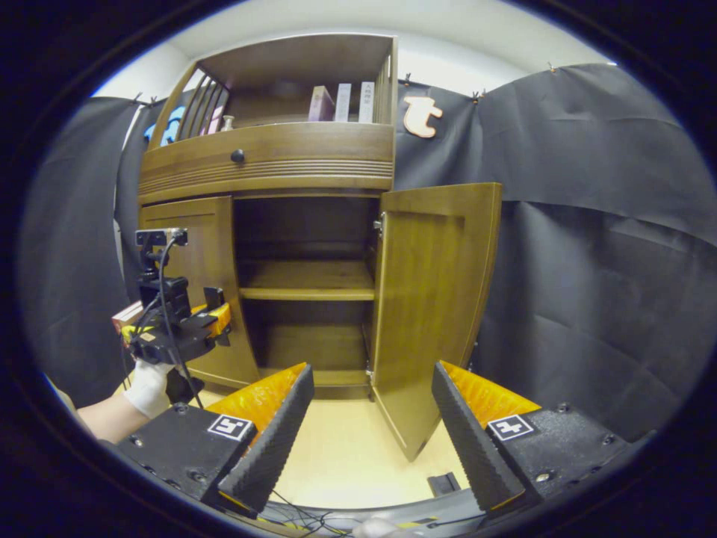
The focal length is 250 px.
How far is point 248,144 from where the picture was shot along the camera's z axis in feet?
1.17

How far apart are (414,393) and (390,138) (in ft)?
1.60

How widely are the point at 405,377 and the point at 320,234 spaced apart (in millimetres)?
594

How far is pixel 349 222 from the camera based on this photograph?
2.568 feet

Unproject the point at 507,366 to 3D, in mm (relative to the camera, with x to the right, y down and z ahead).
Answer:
(655, 489, 817)

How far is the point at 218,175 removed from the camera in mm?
367

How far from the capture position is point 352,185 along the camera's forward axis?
39.6 cm

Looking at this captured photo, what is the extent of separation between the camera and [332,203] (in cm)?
75.9

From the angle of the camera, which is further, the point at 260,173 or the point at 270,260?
the point at 270,260

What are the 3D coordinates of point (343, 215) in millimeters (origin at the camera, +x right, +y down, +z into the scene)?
(-50, -202, 775)

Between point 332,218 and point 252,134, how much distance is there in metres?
0.45

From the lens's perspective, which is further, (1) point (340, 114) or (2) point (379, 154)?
(1) point (340, 114)

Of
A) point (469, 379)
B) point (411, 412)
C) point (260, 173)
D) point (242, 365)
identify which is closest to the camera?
point (469, 379)

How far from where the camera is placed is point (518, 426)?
0.181 feet

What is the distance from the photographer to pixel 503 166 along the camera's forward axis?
816 mm

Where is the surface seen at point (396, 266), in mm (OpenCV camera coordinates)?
(59, -5, 369)

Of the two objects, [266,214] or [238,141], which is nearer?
[238,141]

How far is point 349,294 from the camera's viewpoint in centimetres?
47.1

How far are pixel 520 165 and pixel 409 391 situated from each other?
991 mm

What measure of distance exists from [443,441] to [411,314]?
422mm

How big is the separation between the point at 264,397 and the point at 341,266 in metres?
0.58

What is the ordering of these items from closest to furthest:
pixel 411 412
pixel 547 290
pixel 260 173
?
pixel 411 412 → pixel 260 173 → pixel 547 290

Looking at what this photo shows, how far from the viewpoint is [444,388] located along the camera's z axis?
11.5 centimetres
